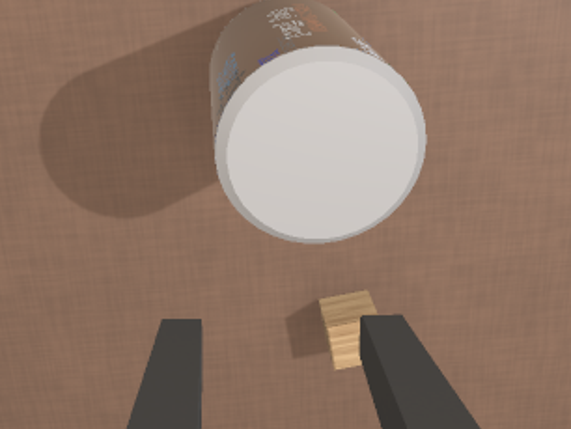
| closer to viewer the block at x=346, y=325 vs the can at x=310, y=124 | The can. |
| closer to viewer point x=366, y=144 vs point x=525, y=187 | Point x=366, y=144. |
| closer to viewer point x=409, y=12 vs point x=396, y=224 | Point x=409, y=12. |
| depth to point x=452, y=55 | 34 centimetres. |
